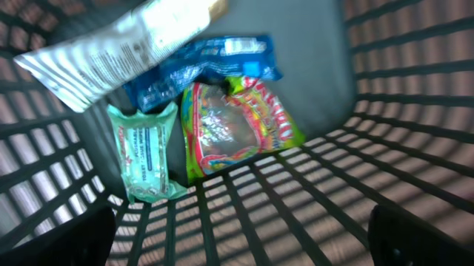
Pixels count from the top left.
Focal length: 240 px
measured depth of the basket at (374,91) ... 12.2 inches
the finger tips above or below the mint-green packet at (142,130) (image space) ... below
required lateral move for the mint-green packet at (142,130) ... left
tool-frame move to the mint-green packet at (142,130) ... left 4.1 inches, down 1.6 inches and forward 6.7 inches
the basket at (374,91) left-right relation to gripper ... right
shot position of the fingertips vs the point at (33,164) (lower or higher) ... lower
